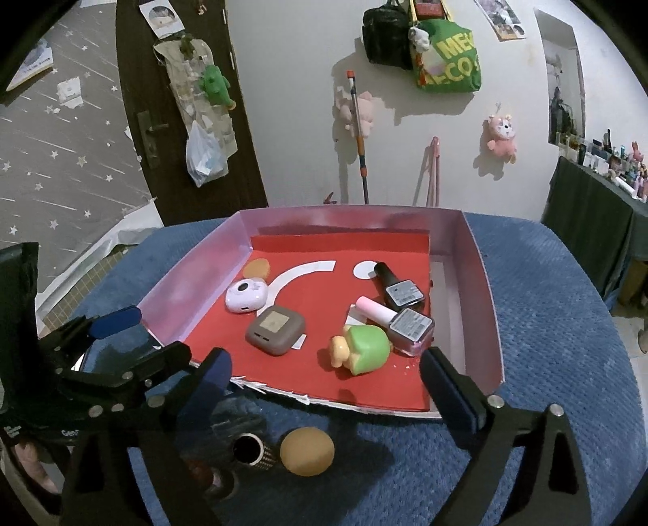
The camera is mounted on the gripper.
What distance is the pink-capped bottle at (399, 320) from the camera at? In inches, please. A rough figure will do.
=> 8 inches
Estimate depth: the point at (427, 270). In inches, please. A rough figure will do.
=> 11 inches
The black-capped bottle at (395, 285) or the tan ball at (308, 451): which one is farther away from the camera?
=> The black-capped bottle
